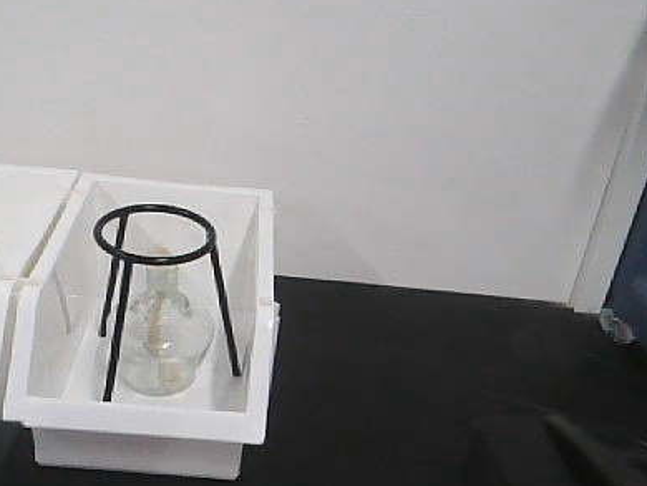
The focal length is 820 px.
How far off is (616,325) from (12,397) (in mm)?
512

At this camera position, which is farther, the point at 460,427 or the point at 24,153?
the point at 24,153

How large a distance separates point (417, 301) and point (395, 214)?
0.269 ft

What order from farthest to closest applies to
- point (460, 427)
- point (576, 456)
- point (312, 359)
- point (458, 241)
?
point (458, 241) > point (312, 359) > point (460, 427) > point (576, 456)

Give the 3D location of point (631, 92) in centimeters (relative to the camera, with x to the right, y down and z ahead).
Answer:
(24.7, -12.2, 69.7)

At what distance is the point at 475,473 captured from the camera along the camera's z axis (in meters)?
0.109

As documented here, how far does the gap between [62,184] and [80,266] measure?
8.2 centimetres

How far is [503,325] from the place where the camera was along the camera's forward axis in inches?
29.00

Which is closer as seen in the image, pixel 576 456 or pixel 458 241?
pixel 576 456

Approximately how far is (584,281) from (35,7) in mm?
529

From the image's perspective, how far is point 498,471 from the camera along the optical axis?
0.100 metres

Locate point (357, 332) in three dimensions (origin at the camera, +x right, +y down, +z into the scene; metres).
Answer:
(0.028, 0.076, 0.695)

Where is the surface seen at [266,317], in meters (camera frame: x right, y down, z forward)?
(-0.035, 0.046, 0.499)

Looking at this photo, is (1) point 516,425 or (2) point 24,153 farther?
(2) point 24,153

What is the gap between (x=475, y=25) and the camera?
2.186 ft

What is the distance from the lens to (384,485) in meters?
0.540

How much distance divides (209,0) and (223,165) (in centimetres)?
13.9

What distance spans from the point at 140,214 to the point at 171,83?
0.503ft

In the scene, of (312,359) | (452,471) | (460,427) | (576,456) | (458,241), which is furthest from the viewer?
(458,241)

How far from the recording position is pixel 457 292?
0.778 metres

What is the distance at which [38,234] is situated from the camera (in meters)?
0.543

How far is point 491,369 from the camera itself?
676mm

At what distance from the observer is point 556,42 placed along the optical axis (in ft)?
2.218
